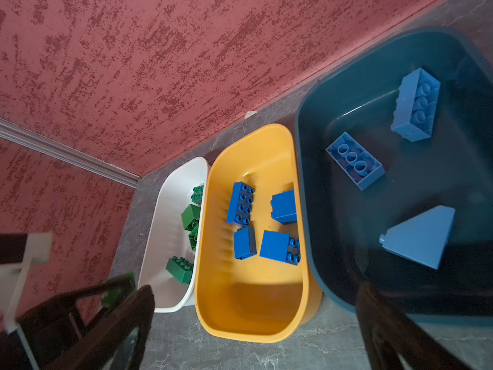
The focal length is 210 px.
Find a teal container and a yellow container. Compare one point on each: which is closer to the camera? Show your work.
Teal container: at (481, 168), depth ~ 18.4 cm
Yellow container: at (257, 296), depth ~ 28.2 cm
Comparison: 18.4 < 28.2
Closer: teal container
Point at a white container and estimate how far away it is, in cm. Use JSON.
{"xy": [168, 243], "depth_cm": 42.8}
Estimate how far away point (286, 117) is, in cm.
38.0
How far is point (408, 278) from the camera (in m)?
0.19
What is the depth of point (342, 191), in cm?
25.7
